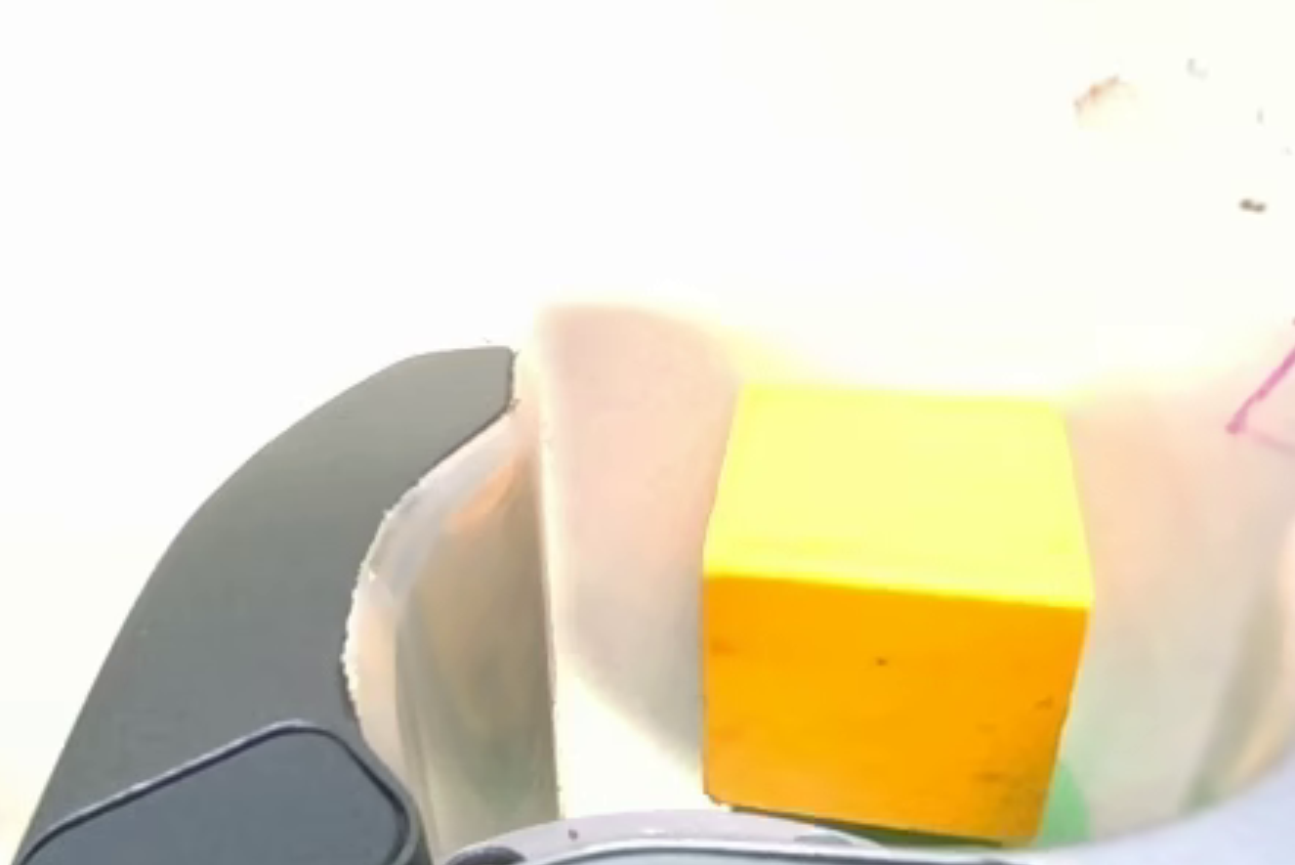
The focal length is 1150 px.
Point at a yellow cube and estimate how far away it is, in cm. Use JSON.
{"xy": [892, 599], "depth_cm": 12.3}
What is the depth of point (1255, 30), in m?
0.117
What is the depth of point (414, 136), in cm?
15.0
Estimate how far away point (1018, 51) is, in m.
0.125
